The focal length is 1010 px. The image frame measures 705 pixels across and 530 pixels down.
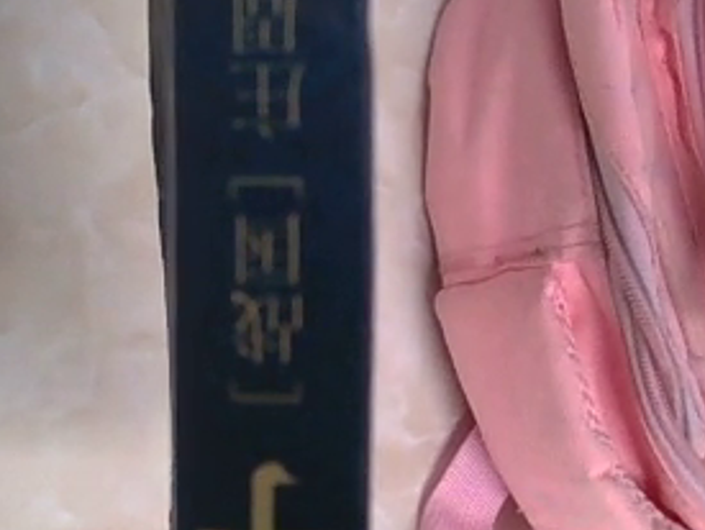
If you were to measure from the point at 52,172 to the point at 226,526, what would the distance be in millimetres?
170

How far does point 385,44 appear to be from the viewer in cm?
28.5

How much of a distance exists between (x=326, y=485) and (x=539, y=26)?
0.775 feet

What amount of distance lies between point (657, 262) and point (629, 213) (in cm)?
1.6

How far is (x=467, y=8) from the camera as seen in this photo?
0.291 m

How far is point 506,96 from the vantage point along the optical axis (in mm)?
277

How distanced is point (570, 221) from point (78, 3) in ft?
0.436

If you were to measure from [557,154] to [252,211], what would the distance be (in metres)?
0.219

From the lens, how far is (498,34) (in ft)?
0.920

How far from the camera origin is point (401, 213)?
11.44 inches

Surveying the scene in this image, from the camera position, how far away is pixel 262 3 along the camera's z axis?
0.179 ft

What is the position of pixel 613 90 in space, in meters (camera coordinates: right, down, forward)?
(0.066, -0.044, 0.262)

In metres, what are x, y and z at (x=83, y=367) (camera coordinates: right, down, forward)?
(-0.059, 0.022, 0.217)

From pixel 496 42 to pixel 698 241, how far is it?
81 millimetres

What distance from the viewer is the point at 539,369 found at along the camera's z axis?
0.266 meters

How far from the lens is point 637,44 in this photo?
0.276m

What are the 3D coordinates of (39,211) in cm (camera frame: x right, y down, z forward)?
(-6.6, -1.1, 20.9)

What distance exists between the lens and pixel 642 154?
26.8 centimetres
